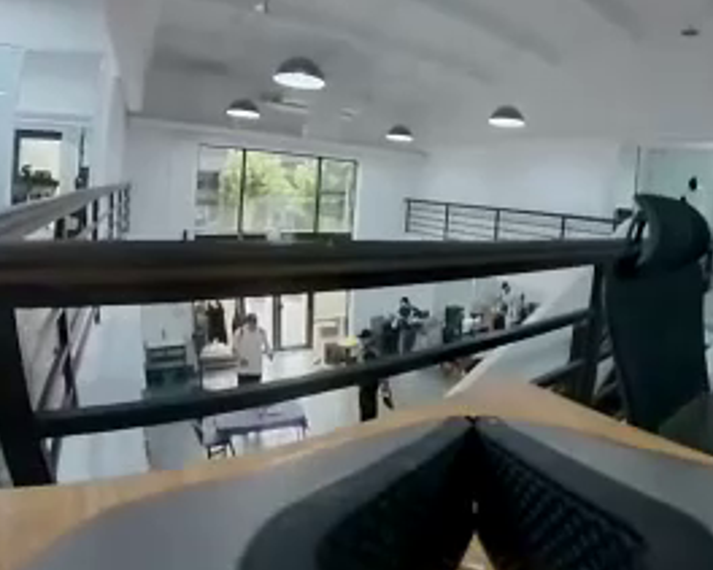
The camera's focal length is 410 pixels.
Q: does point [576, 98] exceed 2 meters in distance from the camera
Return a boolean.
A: True
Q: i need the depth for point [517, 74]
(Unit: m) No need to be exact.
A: Maybe 6.3 meters.
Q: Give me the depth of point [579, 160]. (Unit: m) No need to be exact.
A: I'd say 5.9 meters.
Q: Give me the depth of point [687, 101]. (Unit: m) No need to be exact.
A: The camera is 4.2 meters from point [687, 101].
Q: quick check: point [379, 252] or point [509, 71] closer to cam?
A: point [379, 252]
